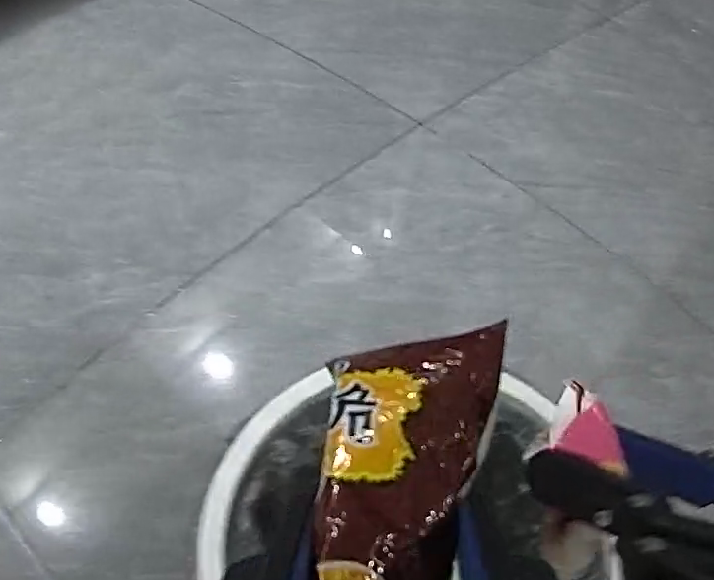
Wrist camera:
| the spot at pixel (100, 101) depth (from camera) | 91.3 cm. |
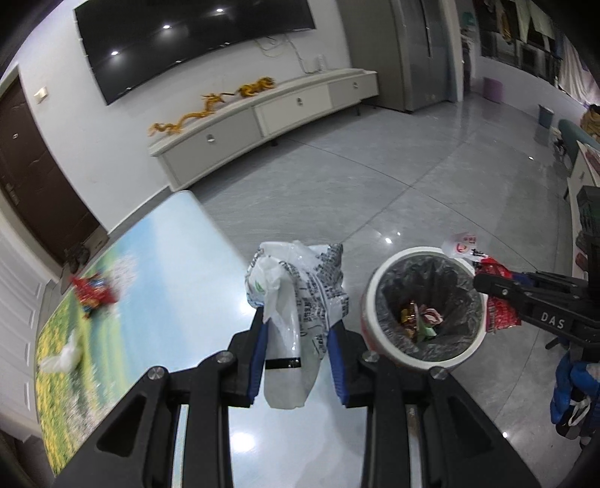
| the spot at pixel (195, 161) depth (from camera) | 113.4 cm. |
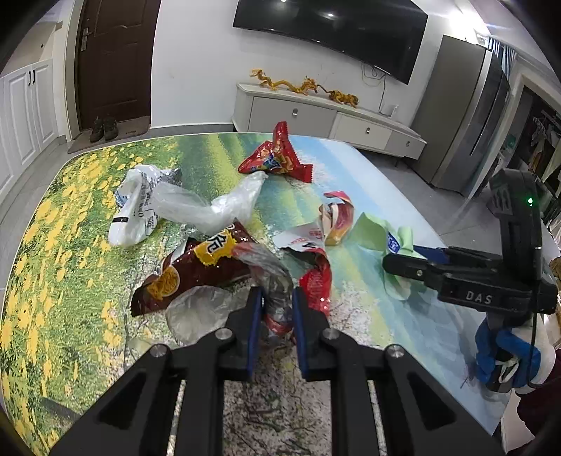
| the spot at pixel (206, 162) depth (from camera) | 26.7 cm. |
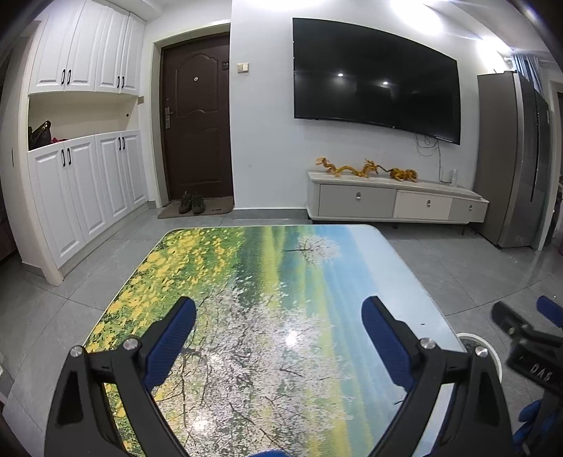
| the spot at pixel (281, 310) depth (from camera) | 31.3 cm. |
